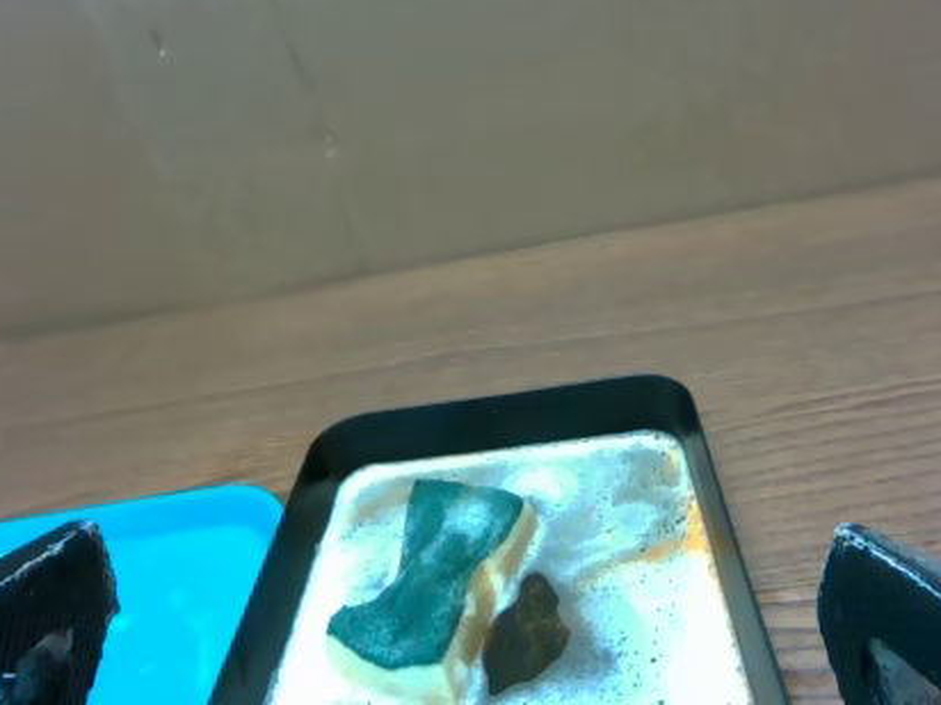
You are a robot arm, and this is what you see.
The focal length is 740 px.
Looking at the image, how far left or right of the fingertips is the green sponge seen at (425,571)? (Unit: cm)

Left 1.5cm

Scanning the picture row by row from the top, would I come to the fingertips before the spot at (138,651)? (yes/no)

Yes

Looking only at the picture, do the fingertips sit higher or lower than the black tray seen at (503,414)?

Lower

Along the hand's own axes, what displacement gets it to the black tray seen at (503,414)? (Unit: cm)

Right 1.9cm, down 14.0cm, forward 24.2cm

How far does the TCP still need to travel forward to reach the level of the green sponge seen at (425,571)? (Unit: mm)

145mm

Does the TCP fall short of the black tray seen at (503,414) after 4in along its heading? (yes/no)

Yes

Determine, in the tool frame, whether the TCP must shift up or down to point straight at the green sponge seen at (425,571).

Down

